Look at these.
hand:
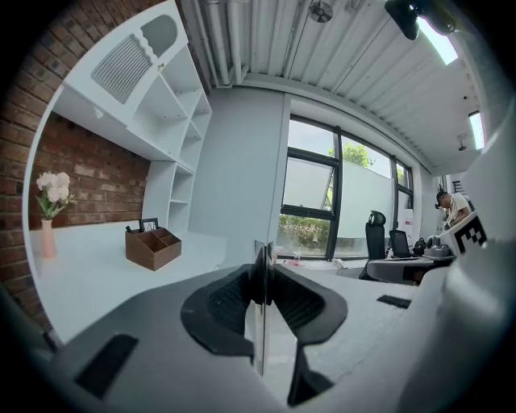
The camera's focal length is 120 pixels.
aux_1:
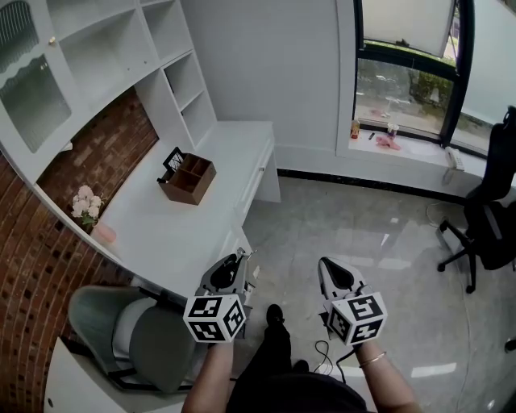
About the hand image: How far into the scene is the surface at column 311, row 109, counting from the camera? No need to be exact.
1.5m.
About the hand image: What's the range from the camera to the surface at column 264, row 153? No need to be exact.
1.3m.
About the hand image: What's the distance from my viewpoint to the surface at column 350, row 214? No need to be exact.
1.7m.
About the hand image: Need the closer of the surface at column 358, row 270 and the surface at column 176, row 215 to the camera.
The surface at column 176, row 215.
